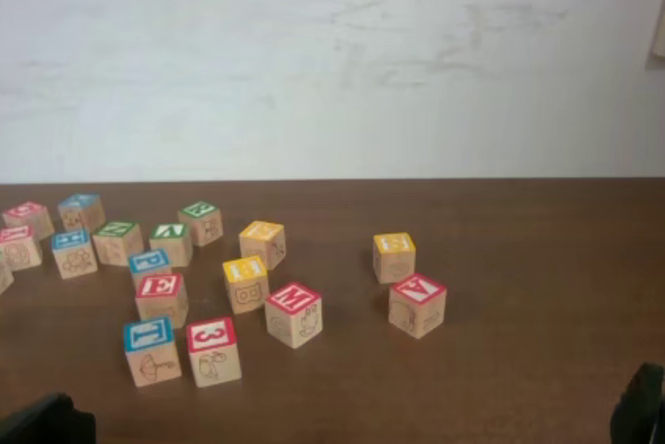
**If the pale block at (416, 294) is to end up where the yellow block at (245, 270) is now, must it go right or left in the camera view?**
left

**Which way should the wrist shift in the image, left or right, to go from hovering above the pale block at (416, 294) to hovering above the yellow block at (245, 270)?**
left

